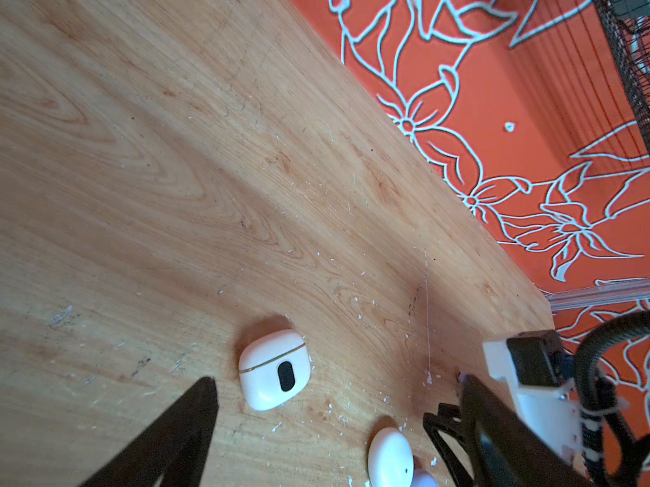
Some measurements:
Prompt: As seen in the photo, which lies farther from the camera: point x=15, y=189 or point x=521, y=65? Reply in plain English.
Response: For point x=15, y=189 versus point x=521, y=65, the deeper object is point x=521, y=65.

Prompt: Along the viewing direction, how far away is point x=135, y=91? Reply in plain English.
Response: The distance from the camera to point x=135, y=91 is 22.0 centimetres.

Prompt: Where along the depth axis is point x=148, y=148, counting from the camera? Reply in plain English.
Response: Looking through the camera, point x=148, y=148 is about 21.4 centimetres away.

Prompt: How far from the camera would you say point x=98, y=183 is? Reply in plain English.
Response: The estimated depth of point x=98, y=183 from the camera is 18.8 centimetres.

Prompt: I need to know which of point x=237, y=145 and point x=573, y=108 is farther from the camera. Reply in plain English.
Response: Of the pair point x=237, y=145 and point x=573, y=108, the one farther out is point x=573, y=108.

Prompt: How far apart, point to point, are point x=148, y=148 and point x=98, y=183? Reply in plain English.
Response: Between point x=148, y=148 and point x=98, y=183, the distance is 4.4 centimetres.

